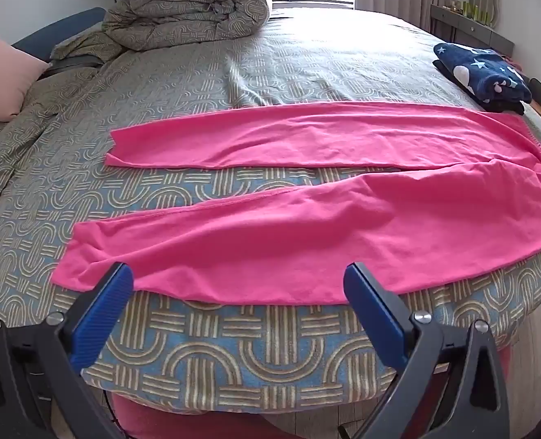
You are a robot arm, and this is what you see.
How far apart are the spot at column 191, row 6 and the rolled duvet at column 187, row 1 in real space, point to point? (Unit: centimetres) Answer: 2.7
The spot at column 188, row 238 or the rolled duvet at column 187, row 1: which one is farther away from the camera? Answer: rolled duvet at column 187, row 1
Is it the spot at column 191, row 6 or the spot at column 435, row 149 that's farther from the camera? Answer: spot at column 191, row 6
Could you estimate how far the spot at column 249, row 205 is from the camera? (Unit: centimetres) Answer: 25.9
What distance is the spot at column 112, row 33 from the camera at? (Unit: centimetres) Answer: 64.2
